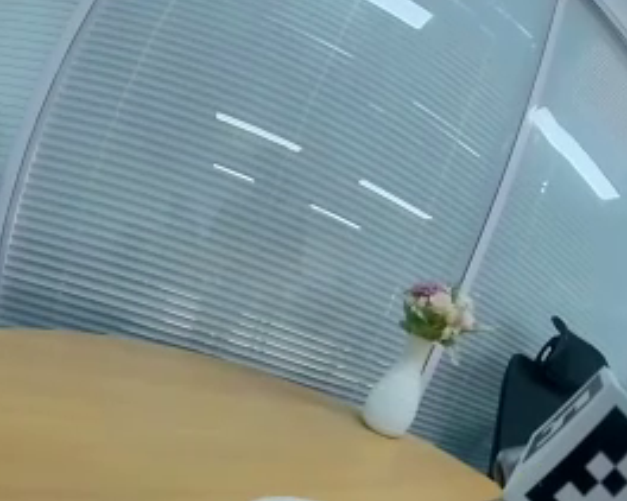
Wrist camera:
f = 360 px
Operator: What is the Euclidean distance between point (585, 497) and point (307, 262), in centimetres?
Robot: roughly 74.8cm
Operator: Check: point (585, 497) nearer than 5.8cm to camera?
Robot: No
Operator: How distant is point (355, 416) from point (383, 335), in centimetres?
Robot: Best guess: 26.9cm.
Operator: What's the camera depth reading for point (355, 416), in centimetres?
Robot: It's 64.7cm away.
Operator: I'm trying to figure out if point (307, 262) or point (136, 483) is closer to the camera. Which?
Robot: It looks like point (136, 483) is nearer.
Operator: At what distance from the camera does point (383, 335) appear, in centimetres?
Robot: Point (383, 335) sits about 87.3cm away.
Operator: depth of point (3, 231)
I need it in centimetres.
Robot: Point (3, 231) sits about 63.5cm away.
